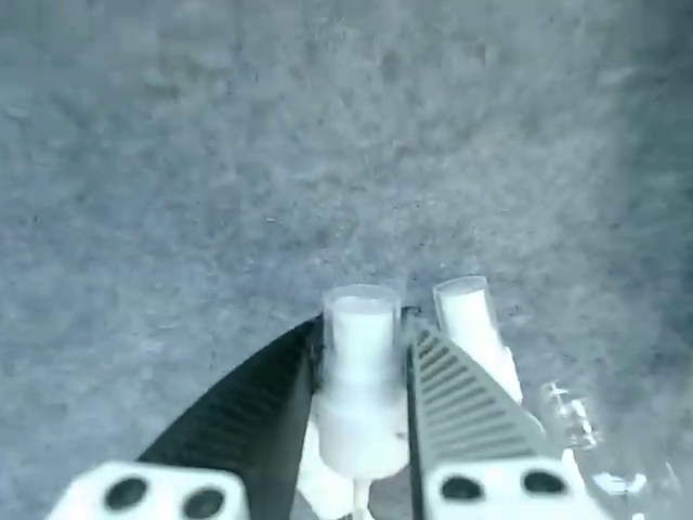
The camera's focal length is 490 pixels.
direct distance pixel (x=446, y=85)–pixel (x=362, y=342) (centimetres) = 8.6
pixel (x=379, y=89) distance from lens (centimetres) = 15.7
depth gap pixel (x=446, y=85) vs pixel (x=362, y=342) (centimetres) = 2.9
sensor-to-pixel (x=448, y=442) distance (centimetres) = 8.8
